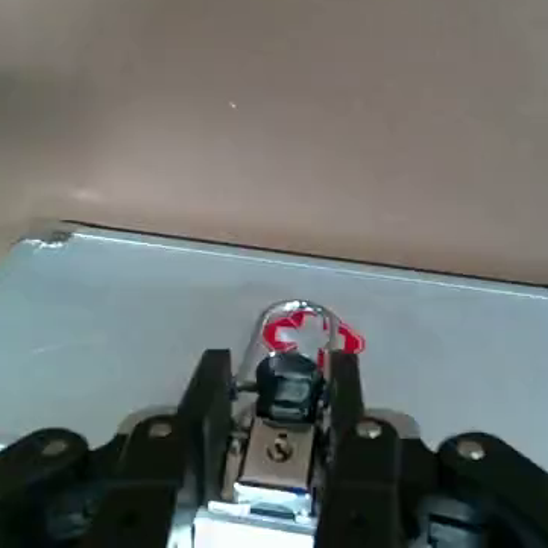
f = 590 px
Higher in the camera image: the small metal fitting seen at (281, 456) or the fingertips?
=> the fingertips
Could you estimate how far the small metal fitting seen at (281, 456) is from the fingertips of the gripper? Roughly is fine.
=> around 2 cm
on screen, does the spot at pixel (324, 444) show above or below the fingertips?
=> below
